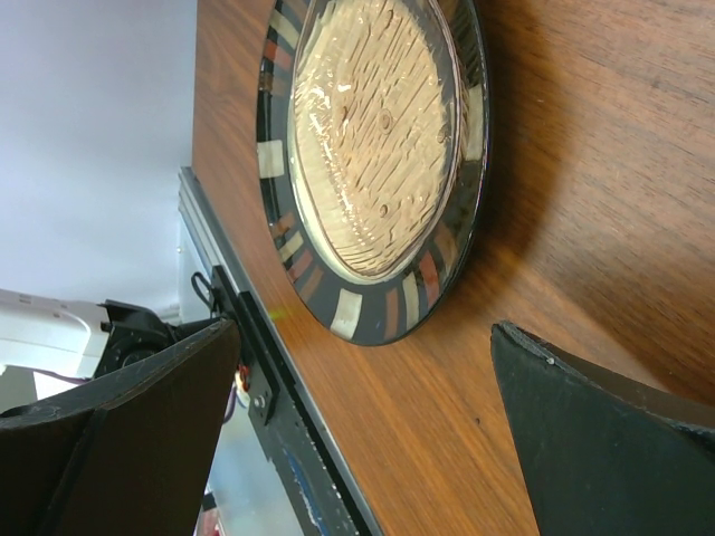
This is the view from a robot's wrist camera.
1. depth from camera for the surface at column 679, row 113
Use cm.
Roughly 12.8 centimeters
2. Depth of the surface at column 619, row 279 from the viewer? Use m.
Roughly 0.150 meters
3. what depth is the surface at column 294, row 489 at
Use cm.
Roughly 43.3 centimeters
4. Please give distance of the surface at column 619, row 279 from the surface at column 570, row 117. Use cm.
Roughly 6.0 centimeters
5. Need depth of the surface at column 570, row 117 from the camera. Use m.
Roughly 0.156 meters
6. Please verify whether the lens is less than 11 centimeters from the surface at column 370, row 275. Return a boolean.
False
